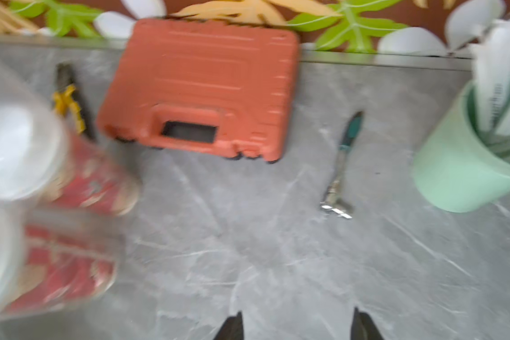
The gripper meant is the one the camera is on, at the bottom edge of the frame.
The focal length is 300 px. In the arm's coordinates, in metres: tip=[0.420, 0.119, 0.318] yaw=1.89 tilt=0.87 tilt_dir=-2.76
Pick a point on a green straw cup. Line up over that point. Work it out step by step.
Green straw cup: pixel (460, 175)
Where the gripper would land: (308, 307)
Offset right in the image ≈ 0.163 m
Offset up in the image ≈ 0.122 m
Image right, in the arm's axes = (cos(yaw), sin(yaw)) = (cos(1.89), sin(1.89)) = (-0.314, 0.949)
Image up, in the arm's axes = (-sin(yaw), cos(yaw)) = (-0.949, -0.314)
Move = offset right * image right + offset up * image up = 0.163 * (-0.314, 0.949) + 0.122 * (-0.949, -0.314) = (-0.167, 0.116) m
Target = tip + move = (0.420, 0.119) + (-0.167, 0.116) = (0.253, 0.235) m
Distance to move = sqrt((-0.167)^2 + 0.116^2) = 0.203 m
Lined up before the move (within 0.02 m)? 0.203 >= 0.02, so no
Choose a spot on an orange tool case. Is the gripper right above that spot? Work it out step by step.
Orange tool case: pixel (206, 79)
Where the gripper would land: (308, 307)
Offset right in the image ≈ -0.140 m
Offset up in the image ≈ 0.276 m
Image right, in the arm's axes = (cos(yaw), sin(yaw)) = (cos(1.89), sin(1.89)) = (-0.314, 0.949)
Image up, in the arm's axes = (-sin(yaw), cos(yaw)) = (-0.949, -0.314)
Move = offset right * image right + offset up * image up = -0.140 * (-0.314, 0.949) + 0.276 * (-0.949, -0.314) = (-0.218, -0.220) m
Target = tip + move = (0.420, 0.119) + (-0.218, -0.220) = (0.202, -0.101) m
Distance to move = sqrt((-0.218)^2 + (-0.220)^2) = 0.310 m
Lined up (within 0.02 m)? 0.310 >= 0.02, so no
